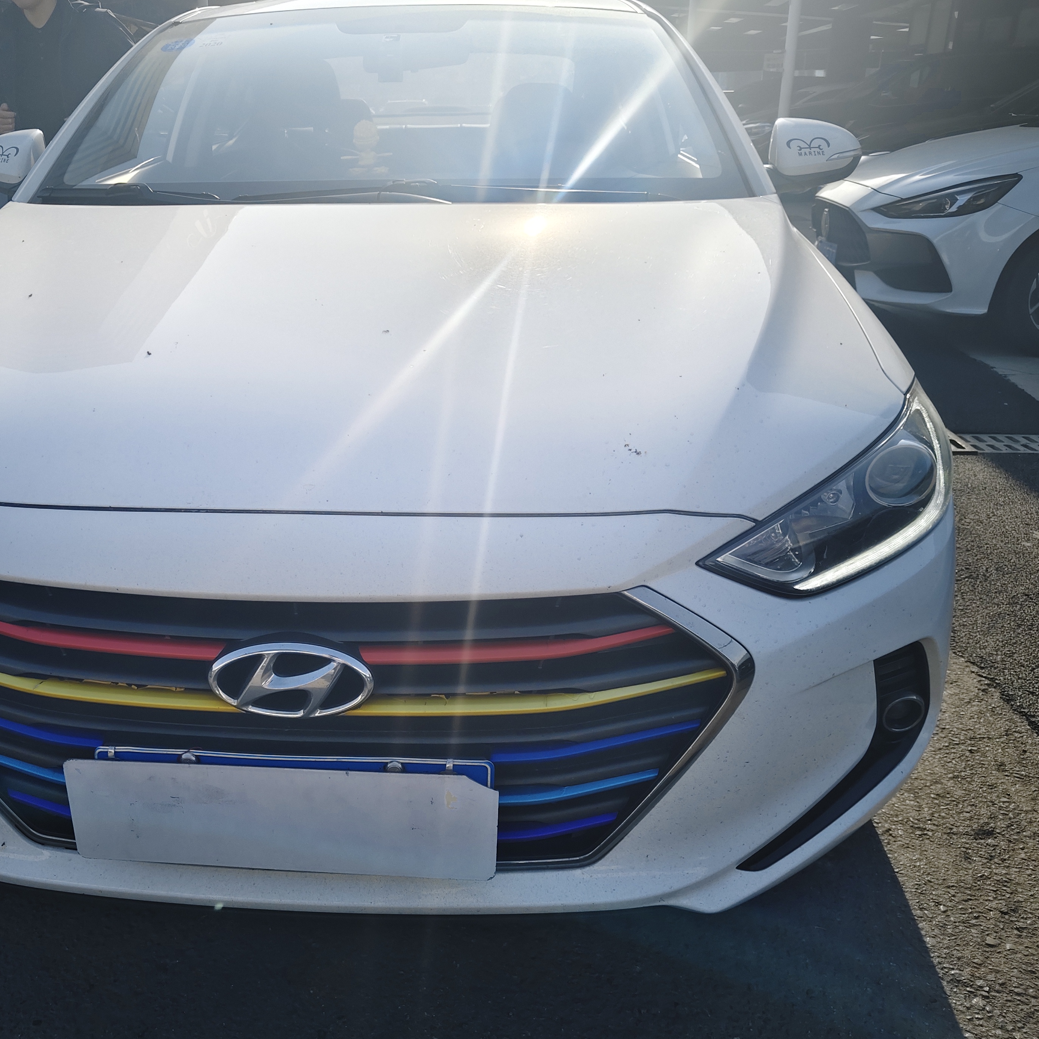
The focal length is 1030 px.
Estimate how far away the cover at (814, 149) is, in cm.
233.7
